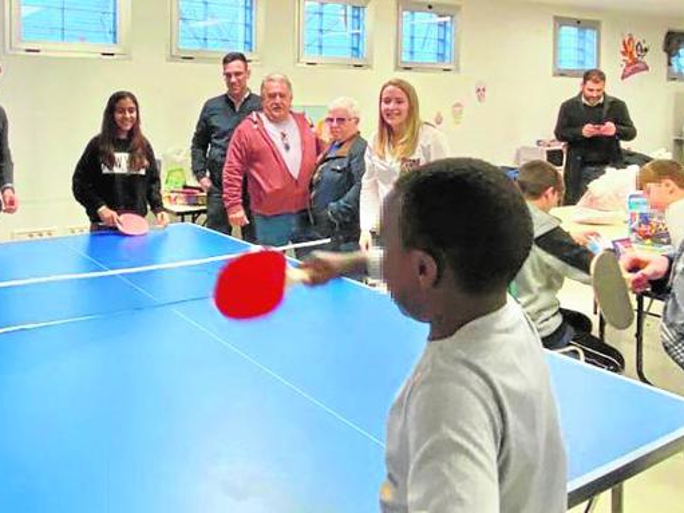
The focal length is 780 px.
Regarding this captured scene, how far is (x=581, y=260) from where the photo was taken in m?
2.79

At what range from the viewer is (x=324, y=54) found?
6856 mm

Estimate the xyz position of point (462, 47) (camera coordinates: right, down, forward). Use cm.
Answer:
(123, -213, 790)

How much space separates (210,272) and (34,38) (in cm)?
325

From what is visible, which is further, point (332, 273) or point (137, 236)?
point (137, 236)

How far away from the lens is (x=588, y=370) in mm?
2009

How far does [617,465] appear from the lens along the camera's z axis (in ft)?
4.84

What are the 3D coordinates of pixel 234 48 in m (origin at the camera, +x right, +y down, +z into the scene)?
(-0.87, -1.69, 6.33)

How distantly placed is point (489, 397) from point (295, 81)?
6.06m

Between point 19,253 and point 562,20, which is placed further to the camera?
point 562,20

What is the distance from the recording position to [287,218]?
4226 millimetres

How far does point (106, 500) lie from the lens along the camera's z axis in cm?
133

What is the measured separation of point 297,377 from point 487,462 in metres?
1.18

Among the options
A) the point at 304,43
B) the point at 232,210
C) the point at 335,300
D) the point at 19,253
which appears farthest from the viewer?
the point at 304,43

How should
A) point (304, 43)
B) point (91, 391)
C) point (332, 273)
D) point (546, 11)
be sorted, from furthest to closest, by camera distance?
point (546, 11) → point (304, 43) → point (91, 391) → point (332, 273)

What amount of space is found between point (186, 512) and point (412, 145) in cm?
253

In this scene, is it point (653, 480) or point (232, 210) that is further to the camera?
point (232, 210)

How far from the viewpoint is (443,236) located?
0.85m

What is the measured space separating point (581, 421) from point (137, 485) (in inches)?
36.8

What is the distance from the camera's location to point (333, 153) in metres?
4.04

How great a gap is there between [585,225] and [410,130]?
1.15m

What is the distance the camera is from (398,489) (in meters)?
0.89

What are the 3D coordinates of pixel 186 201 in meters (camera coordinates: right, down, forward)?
(-1.13, -0.40, 5.65)
